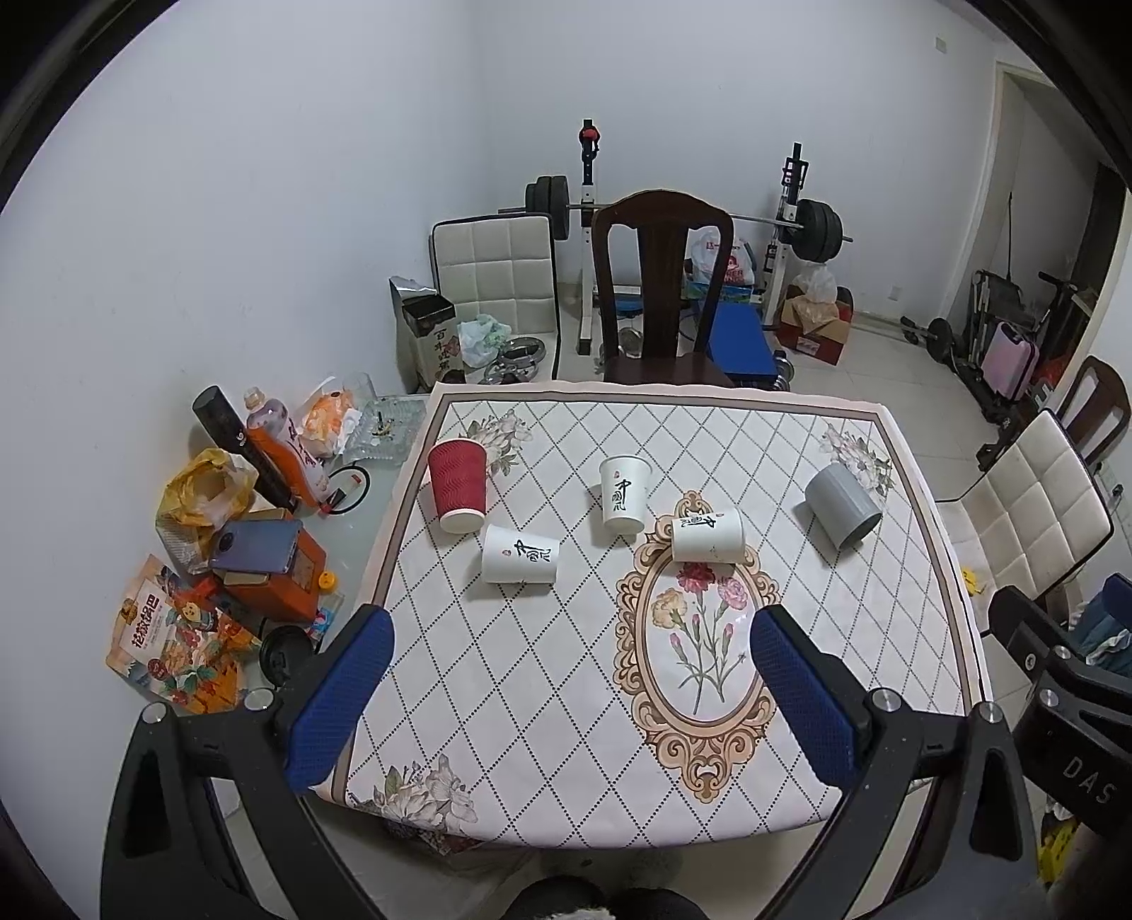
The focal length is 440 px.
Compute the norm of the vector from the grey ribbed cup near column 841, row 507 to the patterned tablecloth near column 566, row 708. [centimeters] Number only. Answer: 42.2
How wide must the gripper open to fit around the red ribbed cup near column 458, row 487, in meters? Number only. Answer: 0.071
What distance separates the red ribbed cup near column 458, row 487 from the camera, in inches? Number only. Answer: 21.3
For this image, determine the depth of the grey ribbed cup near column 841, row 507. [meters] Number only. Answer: 0.488
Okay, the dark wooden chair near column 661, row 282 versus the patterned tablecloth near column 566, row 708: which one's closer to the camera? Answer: patterned tablecloth
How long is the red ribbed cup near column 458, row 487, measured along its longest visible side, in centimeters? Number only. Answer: 12.7
